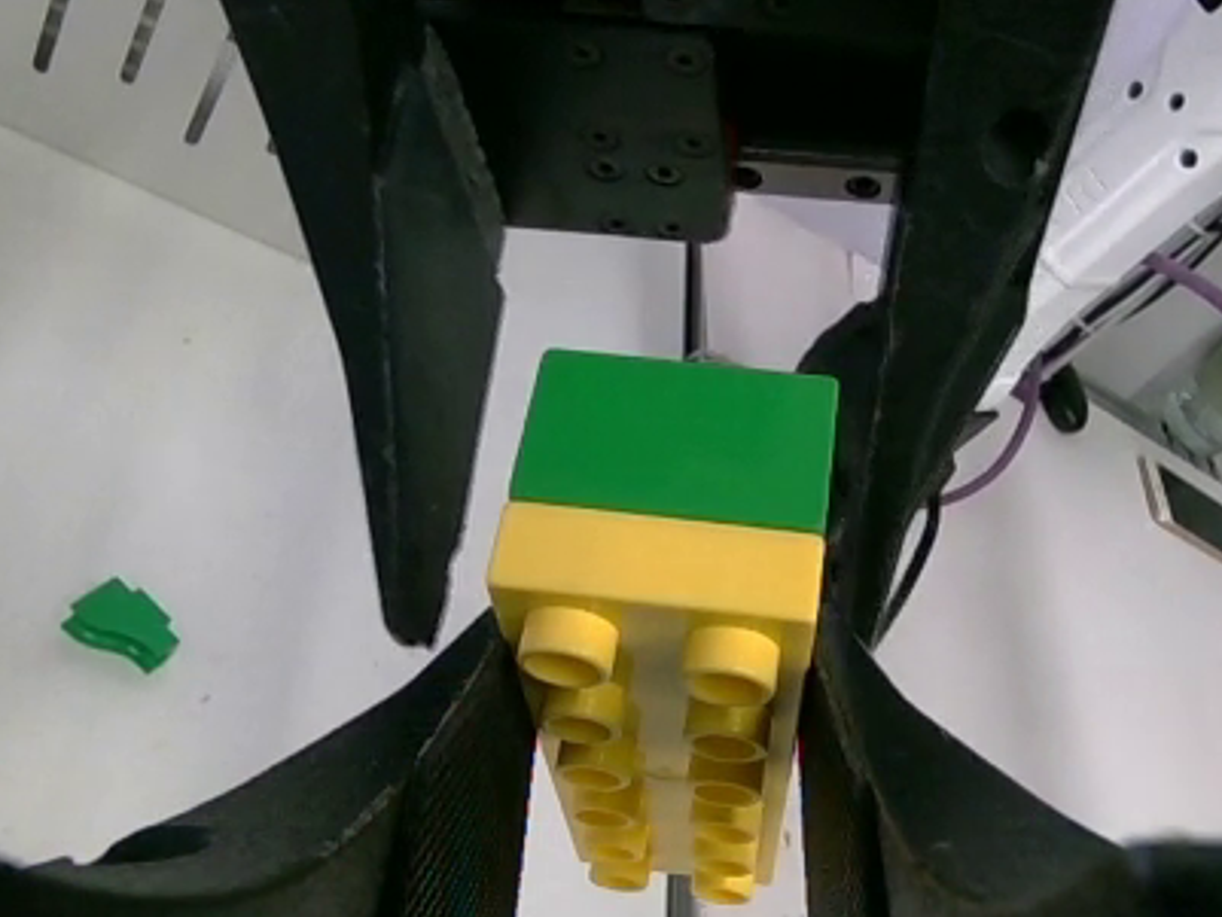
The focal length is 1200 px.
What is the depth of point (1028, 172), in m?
0.14
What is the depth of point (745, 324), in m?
0.75
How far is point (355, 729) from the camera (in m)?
0.10
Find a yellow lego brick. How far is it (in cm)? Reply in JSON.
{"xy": [662, 632], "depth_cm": 11.6}
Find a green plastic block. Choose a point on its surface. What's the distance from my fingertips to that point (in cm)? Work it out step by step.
Where the fingertips would meet: pixel (667, 621), depth: about 14.9 cm
Green plastic block: pixel (668, 440), depth: about 12.1 cm
Ahead = object depth - fingertip depth = 12.1 - 14.9 = -2.8 cm
Right of the fingertips: about 0.1 cm
Down from the fingertips: about -2.2 cm
Straight-line distance = sqrt(ahead^2 + right^2 + down^2) = sqrt((-2.8)^2 + 0.1^2 + (-2.2)^2) = 3.6 cm
